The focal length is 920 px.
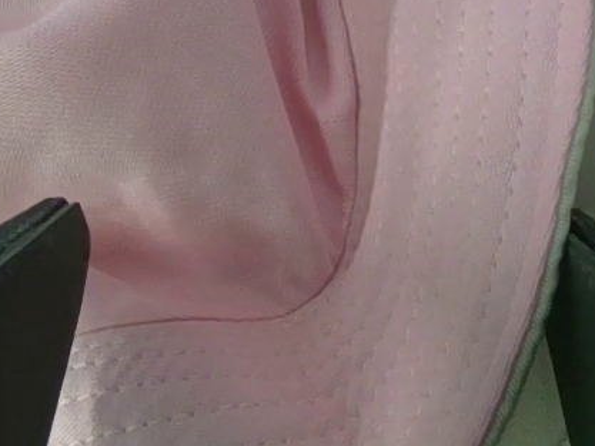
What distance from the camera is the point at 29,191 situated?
151 millimetres

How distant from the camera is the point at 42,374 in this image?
0.132 meters

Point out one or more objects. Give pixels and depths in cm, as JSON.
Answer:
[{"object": "pink hat", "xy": [157, 32], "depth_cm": 14.3}]

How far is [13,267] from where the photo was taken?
11.9 centimetres

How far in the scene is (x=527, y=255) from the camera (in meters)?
0.125

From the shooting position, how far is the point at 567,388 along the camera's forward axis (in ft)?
0.439

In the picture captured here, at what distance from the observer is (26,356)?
0.126 metres
